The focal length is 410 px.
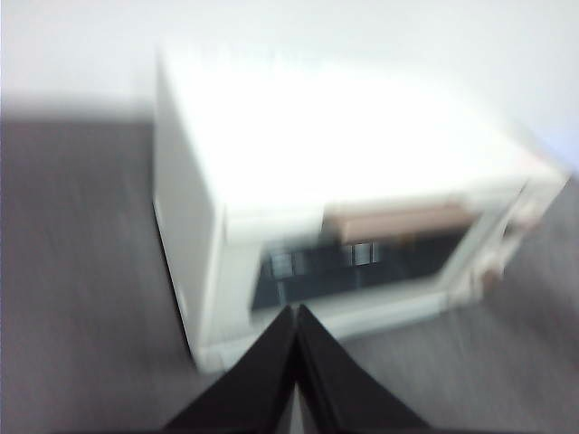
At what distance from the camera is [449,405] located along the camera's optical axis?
0.42 metres

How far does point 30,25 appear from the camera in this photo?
0.56 metres

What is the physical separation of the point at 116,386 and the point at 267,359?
32.7 centimetres

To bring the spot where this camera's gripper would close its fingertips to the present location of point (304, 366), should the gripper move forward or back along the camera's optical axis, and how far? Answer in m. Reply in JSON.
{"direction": "back", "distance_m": 0.023}

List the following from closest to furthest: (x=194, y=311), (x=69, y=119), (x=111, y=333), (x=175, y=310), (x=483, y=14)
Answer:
(x=194, y=311), (x=111, y=333), (x=175, y=310), (x=69, y=119), (x=483, y=14)

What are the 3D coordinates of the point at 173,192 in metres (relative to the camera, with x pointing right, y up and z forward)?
(-0.112, 0.023, 0.374)

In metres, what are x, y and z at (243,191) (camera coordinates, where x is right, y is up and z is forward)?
(-0.034, 0.017, 0.267)

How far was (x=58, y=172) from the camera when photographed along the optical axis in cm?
55.0

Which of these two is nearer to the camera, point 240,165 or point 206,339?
point 240,165

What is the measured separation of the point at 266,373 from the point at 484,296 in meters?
0.55

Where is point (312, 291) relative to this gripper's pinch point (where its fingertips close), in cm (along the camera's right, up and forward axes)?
(1.5, -4.2, 27.1)

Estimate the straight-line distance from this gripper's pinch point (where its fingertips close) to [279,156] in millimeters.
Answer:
196

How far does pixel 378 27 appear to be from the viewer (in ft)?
2.37

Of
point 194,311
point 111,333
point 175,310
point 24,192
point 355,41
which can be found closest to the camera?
point 194,311

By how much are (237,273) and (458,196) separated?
197mm

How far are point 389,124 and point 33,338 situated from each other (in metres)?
0.38

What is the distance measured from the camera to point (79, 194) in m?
0.53

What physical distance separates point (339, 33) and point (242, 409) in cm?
73.2

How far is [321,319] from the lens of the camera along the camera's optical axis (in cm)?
42.2

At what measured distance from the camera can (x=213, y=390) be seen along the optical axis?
79 millimetres

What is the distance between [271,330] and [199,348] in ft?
0.94

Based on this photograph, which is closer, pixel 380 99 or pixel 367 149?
pixel 367 149

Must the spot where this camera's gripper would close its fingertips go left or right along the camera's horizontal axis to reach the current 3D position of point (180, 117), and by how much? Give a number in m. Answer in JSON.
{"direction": "left", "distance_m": 0.092}

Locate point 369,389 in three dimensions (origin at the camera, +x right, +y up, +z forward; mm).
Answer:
(13, -31, 75)

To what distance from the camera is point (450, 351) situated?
475 millimetres

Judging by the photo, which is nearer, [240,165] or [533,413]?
[240,165]

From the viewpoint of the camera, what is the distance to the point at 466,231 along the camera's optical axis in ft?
1.35
